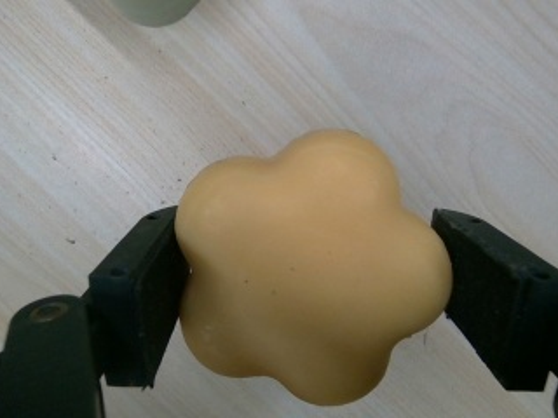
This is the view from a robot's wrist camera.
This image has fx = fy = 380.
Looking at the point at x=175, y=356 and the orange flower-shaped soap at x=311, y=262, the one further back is the point at x=175, y=356.
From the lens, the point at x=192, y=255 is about 8.2 cm away.
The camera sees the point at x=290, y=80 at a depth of 15.9 cm.
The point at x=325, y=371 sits 7.9 cm from the camera.
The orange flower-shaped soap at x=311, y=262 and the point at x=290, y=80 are 10.6 cm apart.
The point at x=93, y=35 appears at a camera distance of 16.0 cm.
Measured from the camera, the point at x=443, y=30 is 15.5 cm away.
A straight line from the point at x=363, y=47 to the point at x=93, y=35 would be 11.4 cm long.
